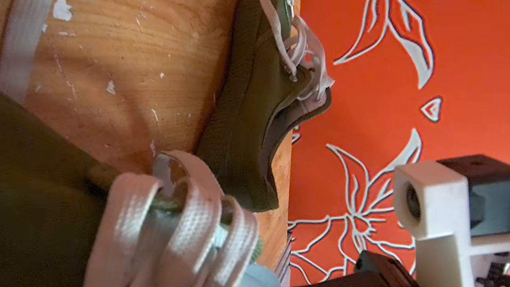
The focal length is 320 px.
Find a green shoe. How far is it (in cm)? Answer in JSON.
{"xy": [278, 83], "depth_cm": 27.9}
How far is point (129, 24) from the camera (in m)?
0.185
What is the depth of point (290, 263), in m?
0.793
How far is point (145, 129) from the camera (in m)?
0.208
